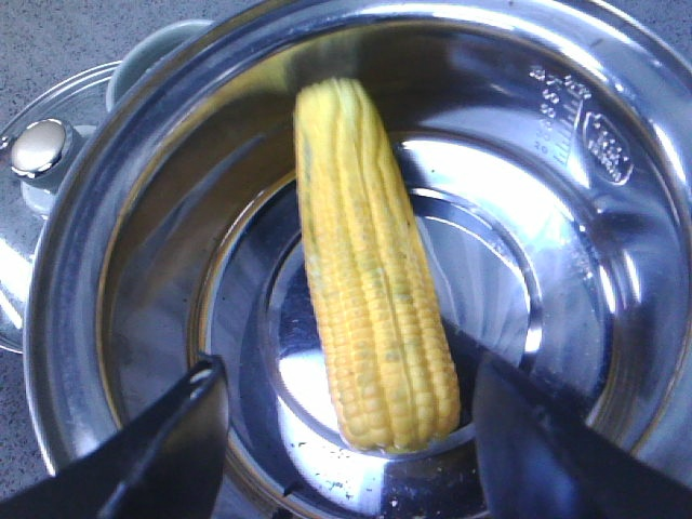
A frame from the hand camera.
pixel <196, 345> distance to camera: 24.7 cm
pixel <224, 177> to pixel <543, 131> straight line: 14.5 cm
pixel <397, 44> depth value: 22.4 cm
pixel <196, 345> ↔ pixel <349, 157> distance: 11.2 cm
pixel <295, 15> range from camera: 22.5 cm
